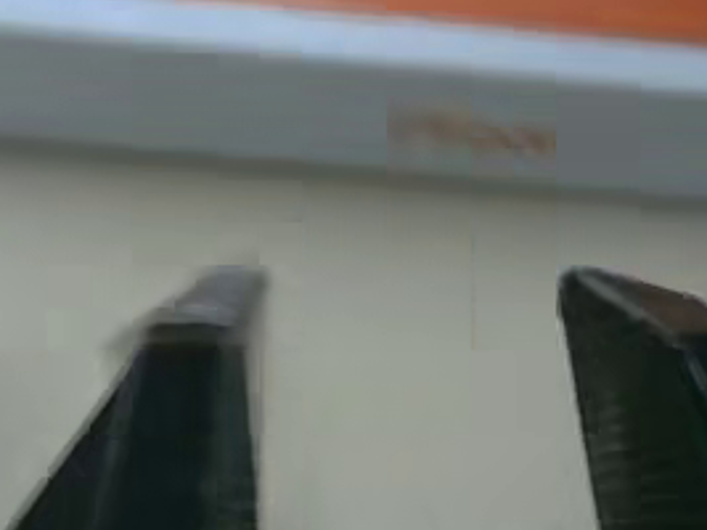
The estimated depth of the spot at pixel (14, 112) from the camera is 170 millimeters.
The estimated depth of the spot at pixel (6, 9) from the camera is 157 millimeters.
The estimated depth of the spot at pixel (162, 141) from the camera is 176 millimeters.
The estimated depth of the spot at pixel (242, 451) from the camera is 77 millimeters.
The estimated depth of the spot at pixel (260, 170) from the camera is 179 millimeters.
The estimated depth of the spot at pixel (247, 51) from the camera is 162 millimeters.
